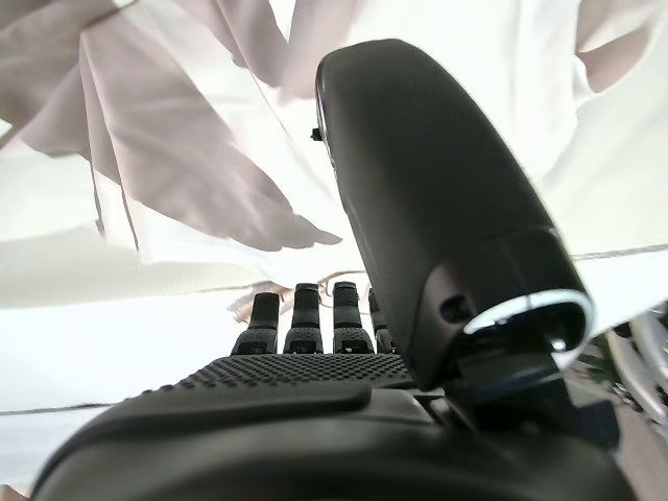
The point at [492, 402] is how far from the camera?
52 mm
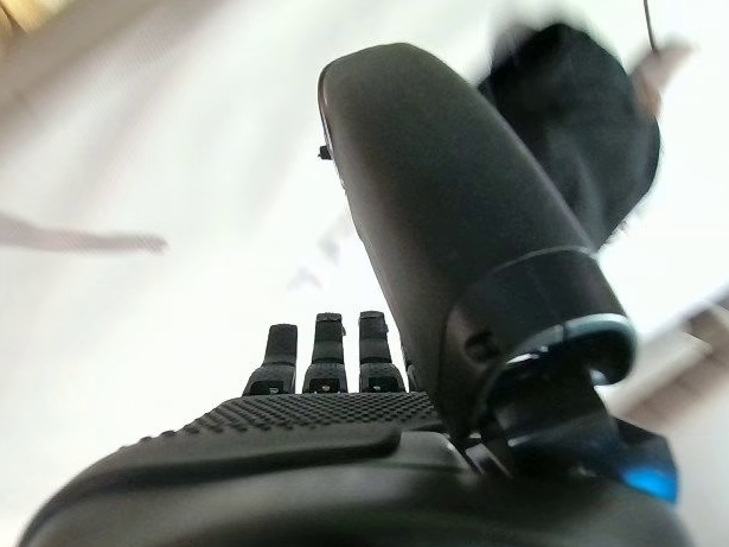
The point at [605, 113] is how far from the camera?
352 mm
